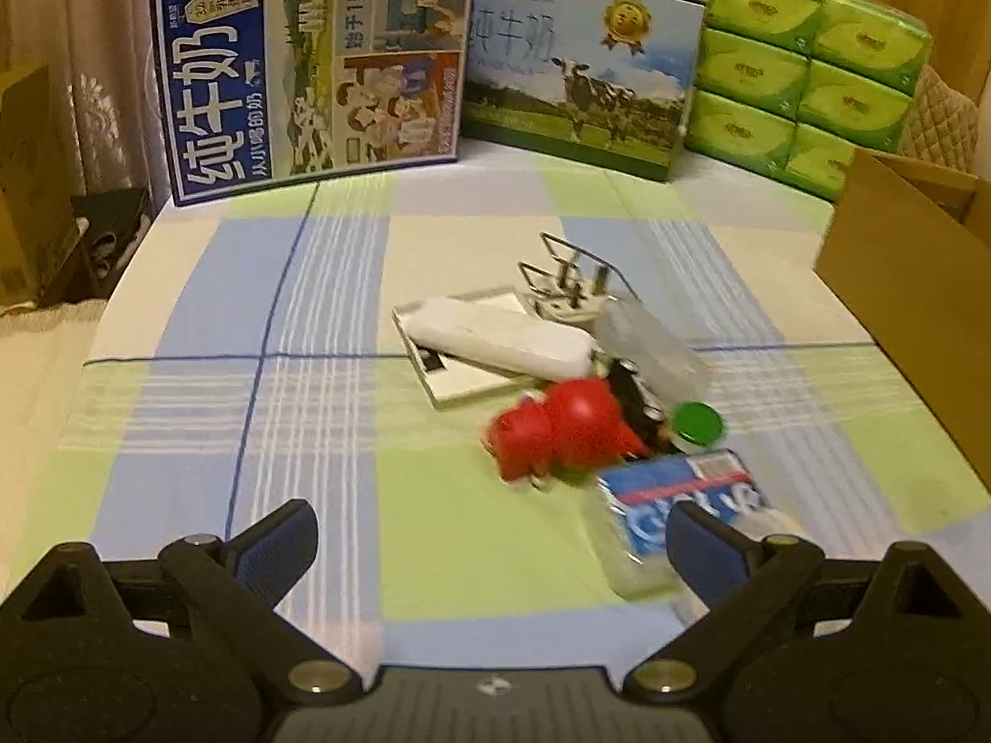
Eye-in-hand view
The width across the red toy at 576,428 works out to 0.039 metres.
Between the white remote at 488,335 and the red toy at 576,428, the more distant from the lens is the white remote.
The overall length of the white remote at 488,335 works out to 0.115 metres.
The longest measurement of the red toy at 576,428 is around 0.067 metres.
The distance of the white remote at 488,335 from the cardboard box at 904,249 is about 0.326 metres.
